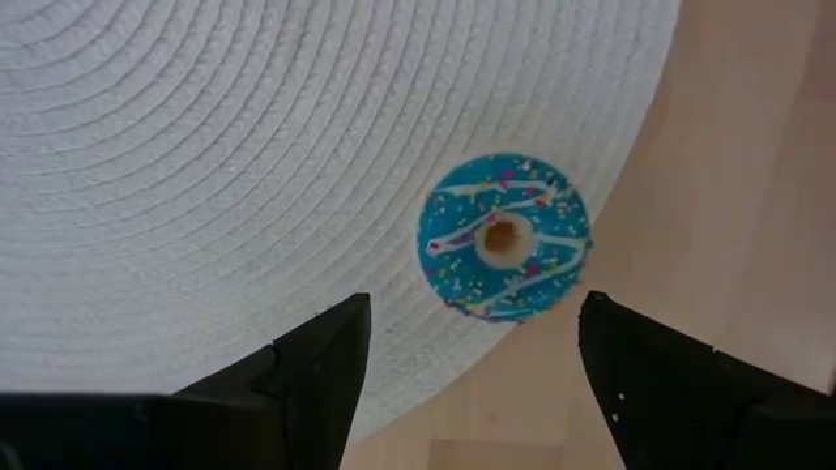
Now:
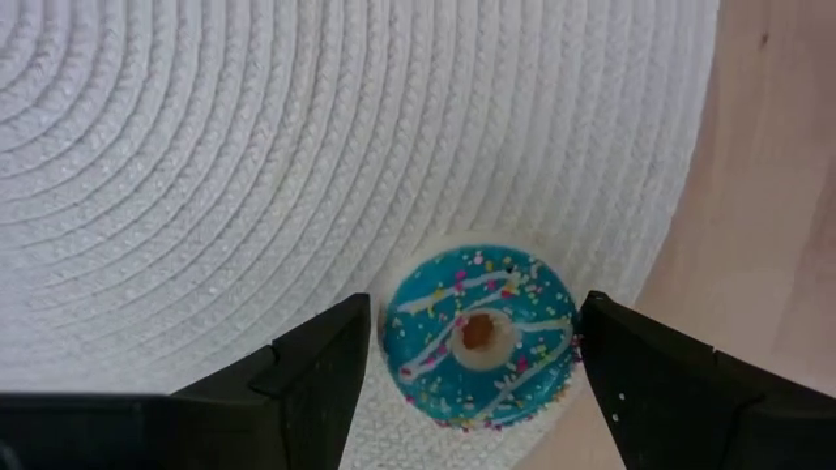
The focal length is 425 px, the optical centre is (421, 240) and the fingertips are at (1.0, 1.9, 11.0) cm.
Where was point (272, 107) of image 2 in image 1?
[272, 19]
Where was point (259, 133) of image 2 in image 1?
[260, 42]
